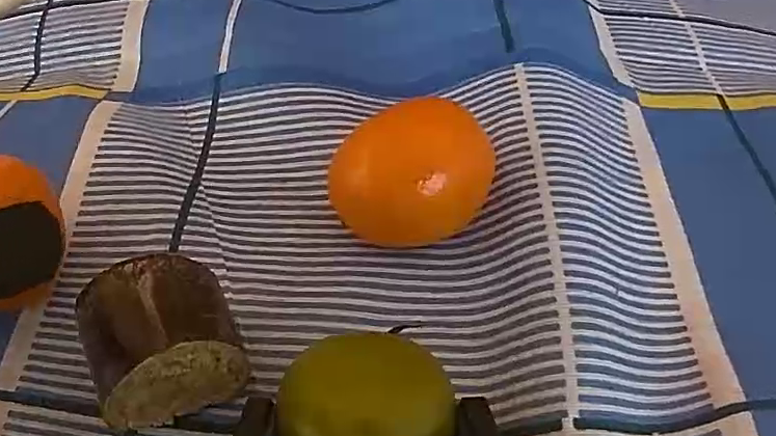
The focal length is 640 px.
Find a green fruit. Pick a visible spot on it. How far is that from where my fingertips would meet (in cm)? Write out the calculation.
Where the fingertips would meet: at (369, 421), depth ≈ 12.9 cm
Green fruit: at (364, 409), depth ≈ 10.4 cm
Forward = object depth - fingertip depth = 10.4 - 12.9 = -2.5 cm
Right of the fingertips ≈ -0.1 cm
Down from the fingertips ≈ -0.9 cm
Total distance = √(forward² + right² + down²) = √((-2.5)² + (-0.1)² + (-0.9)²) = 2.7 cm
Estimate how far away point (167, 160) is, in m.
0.177
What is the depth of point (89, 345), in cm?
11.7
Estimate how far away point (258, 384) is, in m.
0.133
